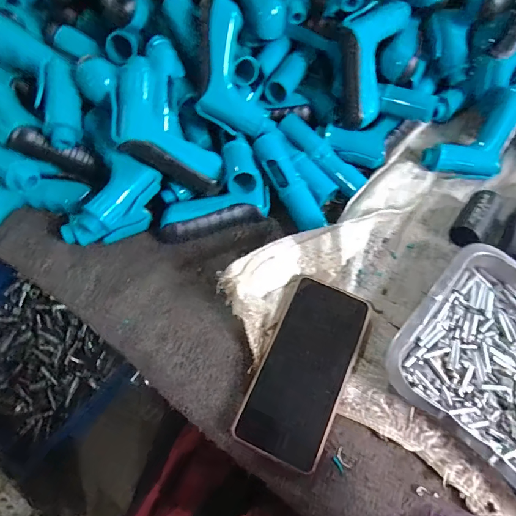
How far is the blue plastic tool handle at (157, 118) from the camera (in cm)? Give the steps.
Opposite edges: (151, 38), (216, 193)
Real span parallel to the image plane ≈ 16.9 cm
Span in pixels = √((216 − 151)² + (193 − 38)²) = 168 px
Focal length ≈ 380 px
Distance = focal length × real span ÷ span in pixels = 380 × 16.9 ÷ 168 = 38.2 cm
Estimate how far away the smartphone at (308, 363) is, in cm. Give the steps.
Opposite edges: (342, 291), (268, 457)
Real span parallel to the image plane ≈ 16.5 cm
Span in pixels = √((342 − 268)² + (457 − 291)²) = 182 px
Distance = focal length × real span ÷ span in pixels = 380 × 16.5 ÷ 182 = 34.5 cm
